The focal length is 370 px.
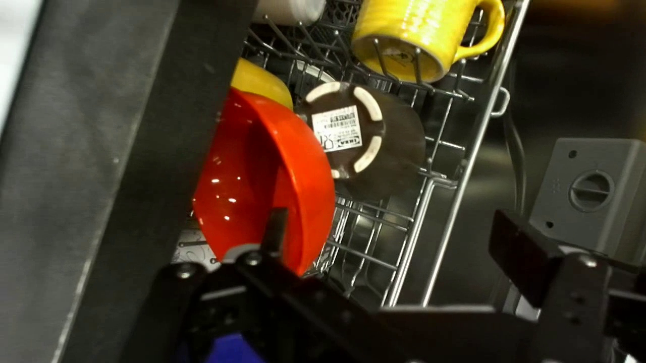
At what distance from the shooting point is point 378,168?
24.5cm

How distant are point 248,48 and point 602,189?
359 millimetres

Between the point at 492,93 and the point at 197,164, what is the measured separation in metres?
0.155

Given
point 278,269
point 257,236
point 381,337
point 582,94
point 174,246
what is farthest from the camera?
point 582,94

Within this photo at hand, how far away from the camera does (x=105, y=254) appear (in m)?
0.114

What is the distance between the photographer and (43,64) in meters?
0.122

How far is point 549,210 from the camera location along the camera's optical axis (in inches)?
14.26

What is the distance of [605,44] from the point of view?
37.8cm

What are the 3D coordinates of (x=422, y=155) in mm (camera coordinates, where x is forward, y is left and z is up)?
(313, -84, 22)

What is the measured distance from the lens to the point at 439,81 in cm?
33.6

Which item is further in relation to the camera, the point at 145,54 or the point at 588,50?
the point at 588,50

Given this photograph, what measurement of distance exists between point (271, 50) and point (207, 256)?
0.207 metres

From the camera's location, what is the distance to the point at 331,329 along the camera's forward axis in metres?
0.079

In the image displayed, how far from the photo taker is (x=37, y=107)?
0.401 ft

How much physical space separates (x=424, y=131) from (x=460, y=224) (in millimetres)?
219

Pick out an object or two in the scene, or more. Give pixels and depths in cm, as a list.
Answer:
- brown cup [398,146]: 25.9 cm
- yellow cup [260,83]: 30.7 cm
- yellow mug [429,30]: 26.3 cm
- grey dispenser [565,196]: 35.1 cm

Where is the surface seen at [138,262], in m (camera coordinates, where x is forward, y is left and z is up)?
(0.128, 0.064, -0.028)

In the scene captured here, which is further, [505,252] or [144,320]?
[505,252]
